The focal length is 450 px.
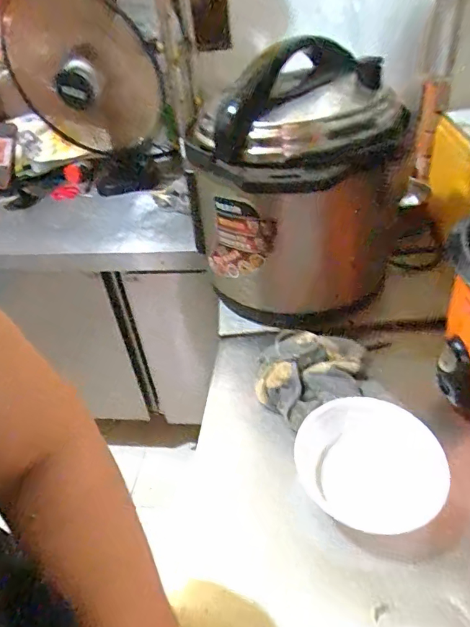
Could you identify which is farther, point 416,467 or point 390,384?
point 390,384

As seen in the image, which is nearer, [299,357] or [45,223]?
[299,357]

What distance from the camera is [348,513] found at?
47.3 centimetres

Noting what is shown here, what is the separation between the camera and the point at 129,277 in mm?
1027

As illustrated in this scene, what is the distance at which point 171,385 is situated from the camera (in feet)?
4.321

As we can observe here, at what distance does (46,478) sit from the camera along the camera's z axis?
308mm

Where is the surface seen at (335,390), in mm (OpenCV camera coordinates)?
(141, 108, 628)

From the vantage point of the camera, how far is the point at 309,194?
0.555m

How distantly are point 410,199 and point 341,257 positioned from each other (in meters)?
0.314

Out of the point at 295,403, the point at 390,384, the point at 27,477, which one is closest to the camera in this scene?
the point at 27,477

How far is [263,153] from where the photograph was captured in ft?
1.911

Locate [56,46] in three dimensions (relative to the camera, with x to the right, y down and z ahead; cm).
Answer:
(-46.1, -68.8, 115.4)

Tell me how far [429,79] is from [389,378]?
2.462 feet

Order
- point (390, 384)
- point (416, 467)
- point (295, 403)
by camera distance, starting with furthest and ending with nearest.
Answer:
1. point (390, 384)
2. point (295, 403)
3. point (416, 467)

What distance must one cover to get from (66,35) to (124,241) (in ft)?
1.910

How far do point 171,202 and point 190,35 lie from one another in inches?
22.51

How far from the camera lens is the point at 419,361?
657mm

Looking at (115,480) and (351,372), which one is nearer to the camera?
(115,480)

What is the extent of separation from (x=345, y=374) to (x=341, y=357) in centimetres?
3.1

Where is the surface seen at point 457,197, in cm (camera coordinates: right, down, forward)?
(40.7, -21.1, 81.8)

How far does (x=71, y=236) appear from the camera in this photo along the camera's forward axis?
1059mm

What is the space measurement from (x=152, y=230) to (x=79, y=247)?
0.171 metres

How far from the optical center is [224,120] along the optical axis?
595 millimetres
